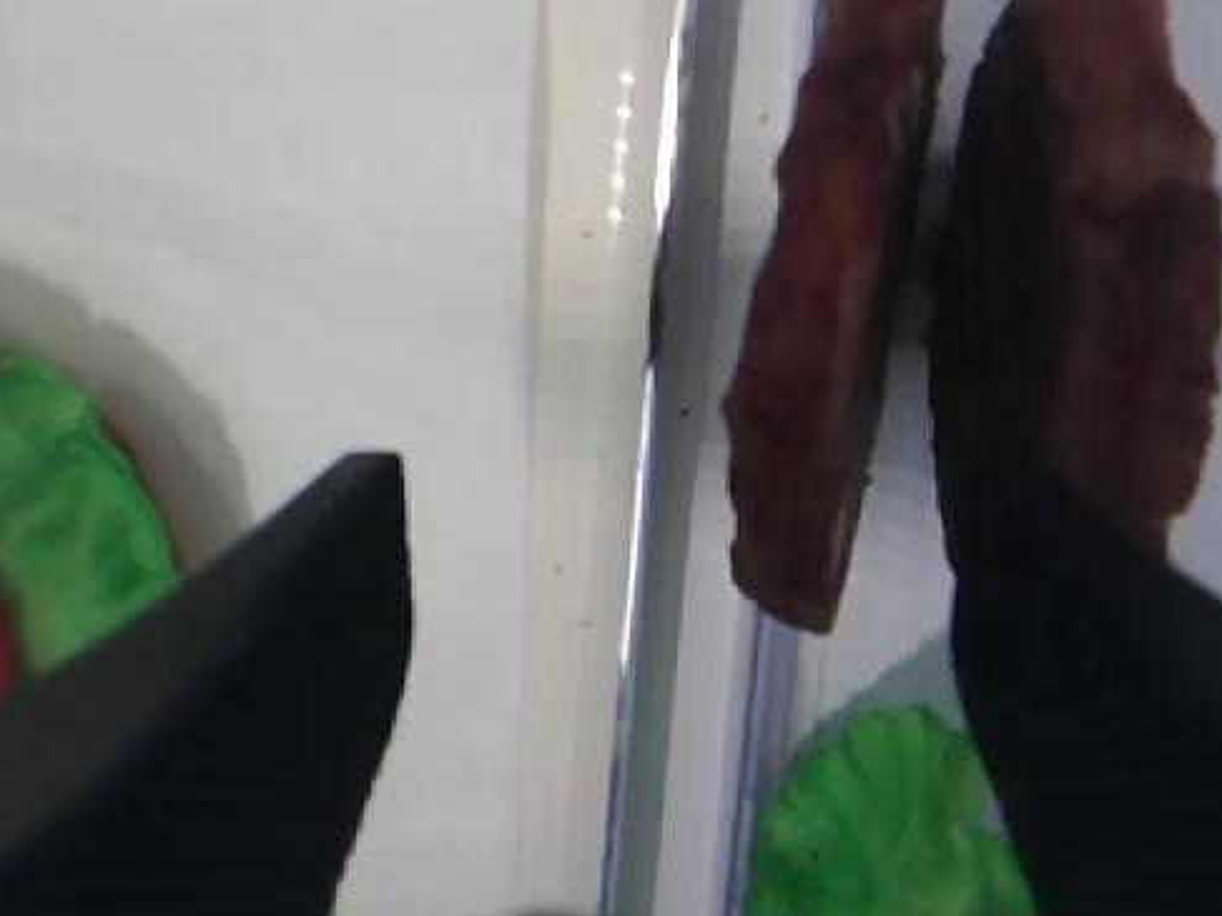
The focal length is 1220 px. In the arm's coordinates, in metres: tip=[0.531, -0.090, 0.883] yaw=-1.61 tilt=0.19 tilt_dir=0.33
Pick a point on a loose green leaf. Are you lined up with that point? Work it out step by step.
Loose green leaf: pixel (879, 821)
Going straight down, the gripper lands at: (717, 310)
Gap right in the image ≈ 0.030 m
Gap up in the image ≈ -0.085 m
Image right, in the arm's axes = (cos(yaw), sin(yaw)) = (cos(-1.61), sin(-1.61)) = (-0.039, -0.999)
Image up, in the arm's axes = (-sin(yaw), cos(yaw)) = (0.999, -0.039)
Move = gap right * image right + gap up * image up = 0.030 * (-0.039, -0.999) + (-0.085) * (0.999, -0.039) = (-0.086, -0.027) m
New position = tip + move = (0.531, -0.090) + (-0.086, -0.027) = (0.445, -0.117) m
Distance to move = sqrt((-0.086)^2 + (-0.027)^2) = 0.090 m
Lined up (within 0.02 m)? 0.090 >= 0.02, so no
